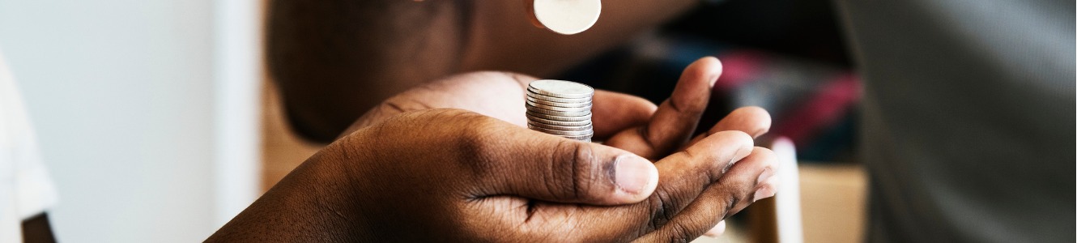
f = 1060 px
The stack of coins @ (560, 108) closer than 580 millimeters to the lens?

yes

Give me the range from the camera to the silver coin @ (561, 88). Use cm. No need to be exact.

Somewhere near 38 centimeters.

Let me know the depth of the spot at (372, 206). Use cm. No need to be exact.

It's roughly 34 centimeters from the lens.

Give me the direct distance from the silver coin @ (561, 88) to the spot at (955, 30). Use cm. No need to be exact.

Close to 23 centimeters.

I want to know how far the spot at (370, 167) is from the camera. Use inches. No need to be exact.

The depth is 13 inches.

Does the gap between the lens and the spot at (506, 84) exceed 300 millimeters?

yes

